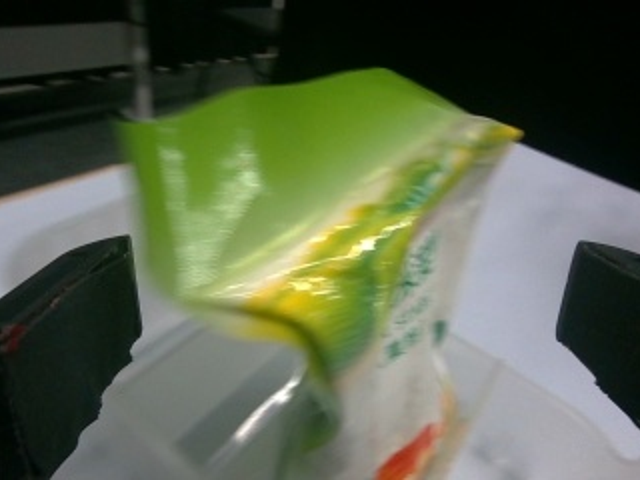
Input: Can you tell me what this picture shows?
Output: A crinkled green, yellow and white plastic package stands in a clear container on a white surface, with dark gripper jaws on either side.
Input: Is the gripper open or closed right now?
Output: It is open.
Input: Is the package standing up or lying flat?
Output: It is standing upright.
Input: Compared to the spot at (603,265), how much farther from the lens is the spot at (153,61)?
Output: Depth difference is 86 inches.
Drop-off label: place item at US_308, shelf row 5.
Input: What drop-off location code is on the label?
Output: US_308
Input: please estimate depth for the white table located at (565,211)
Output: The white table located at (565,211) sits about 18 inches away.
Input: Can you tell me which is farther away, the spot at (213,75) or the spot at (35,43)?
Output: The spot at (213,75).
